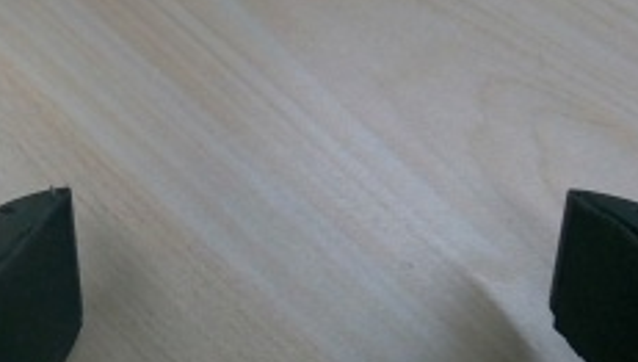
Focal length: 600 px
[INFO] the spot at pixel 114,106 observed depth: 11.8 centimetres
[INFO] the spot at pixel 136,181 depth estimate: 11.2 centimetres
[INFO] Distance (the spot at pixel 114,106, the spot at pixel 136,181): 1.8 centimetres
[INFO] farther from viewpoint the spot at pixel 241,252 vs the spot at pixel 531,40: the spot at pixel 531,40
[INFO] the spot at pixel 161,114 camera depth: 11.9 centimetres
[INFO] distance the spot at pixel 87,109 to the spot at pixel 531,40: 10.0 centimetres
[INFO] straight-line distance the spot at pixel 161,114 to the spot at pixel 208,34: 2.3 centimetres
